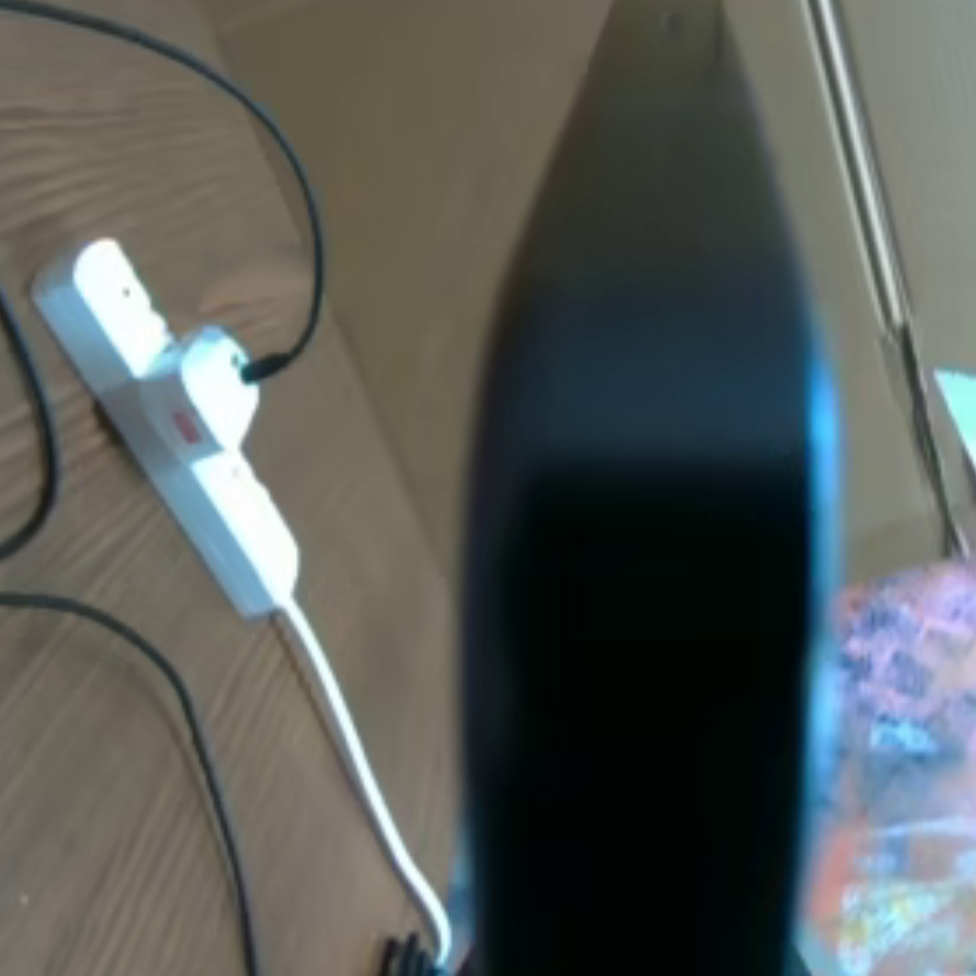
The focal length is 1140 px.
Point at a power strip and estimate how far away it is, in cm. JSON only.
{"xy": [180, 400], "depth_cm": 53.2}
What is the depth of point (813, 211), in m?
0.910
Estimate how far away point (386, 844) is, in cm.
71.7
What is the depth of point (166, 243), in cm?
66.8
